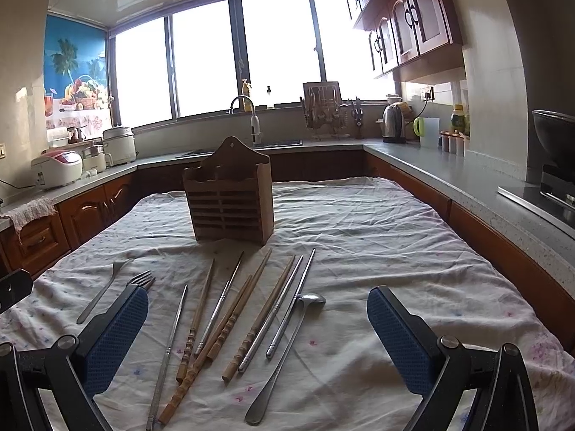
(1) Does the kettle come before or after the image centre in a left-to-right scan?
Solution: after
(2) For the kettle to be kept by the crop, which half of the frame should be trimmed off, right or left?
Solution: left
